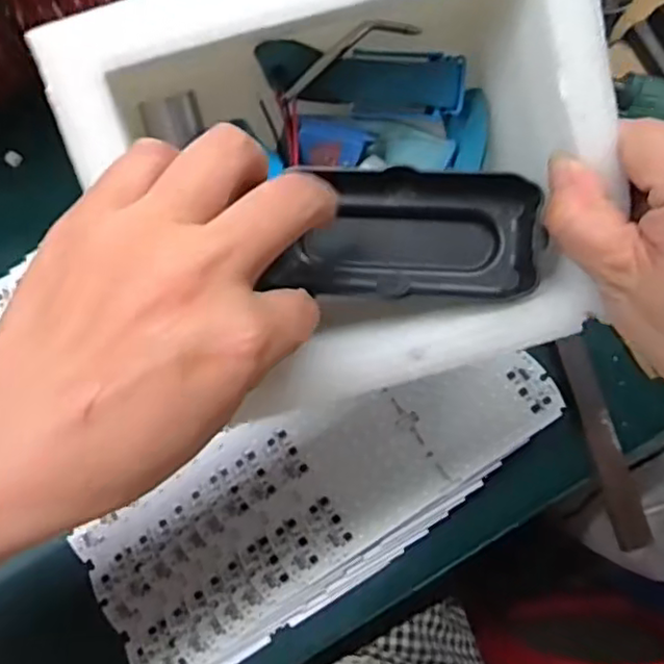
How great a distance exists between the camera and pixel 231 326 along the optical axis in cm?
18.7

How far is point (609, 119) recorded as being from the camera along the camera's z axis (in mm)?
251

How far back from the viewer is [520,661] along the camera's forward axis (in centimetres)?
113.3

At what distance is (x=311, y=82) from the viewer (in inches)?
11.60

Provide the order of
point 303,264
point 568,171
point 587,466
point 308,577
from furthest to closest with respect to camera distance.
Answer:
point 587,466, point 308,577, point 303,264, point 568,171

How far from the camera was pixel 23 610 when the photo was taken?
447 mm

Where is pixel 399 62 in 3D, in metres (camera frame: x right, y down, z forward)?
(0.029, -0.118, 0.297)

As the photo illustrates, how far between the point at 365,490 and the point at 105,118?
29.0 cm

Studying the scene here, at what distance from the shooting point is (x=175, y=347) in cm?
18.4

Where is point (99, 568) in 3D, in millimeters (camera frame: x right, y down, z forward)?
(-152, 154, 437)

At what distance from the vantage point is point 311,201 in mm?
212

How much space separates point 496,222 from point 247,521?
255mm

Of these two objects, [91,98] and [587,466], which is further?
[587,466]

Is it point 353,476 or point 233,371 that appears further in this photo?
point 353,476

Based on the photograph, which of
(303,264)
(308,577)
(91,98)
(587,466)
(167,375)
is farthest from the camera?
(587,466)

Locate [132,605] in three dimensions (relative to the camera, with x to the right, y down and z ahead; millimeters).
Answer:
(-128, 175, 433)

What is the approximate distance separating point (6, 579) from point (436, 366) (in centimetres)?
33.7

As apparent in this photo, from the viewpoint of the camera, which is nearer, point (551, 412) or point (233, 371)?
point (233, 371)

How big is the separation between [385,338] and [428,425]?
18.6 centimetres

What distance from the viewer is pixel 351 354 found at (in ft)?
0.892

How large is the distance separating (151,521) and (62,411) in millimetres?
281

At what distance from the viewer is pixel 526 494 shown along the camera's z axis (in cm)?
49.4

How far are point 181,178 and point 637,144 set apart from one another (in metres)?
0.162
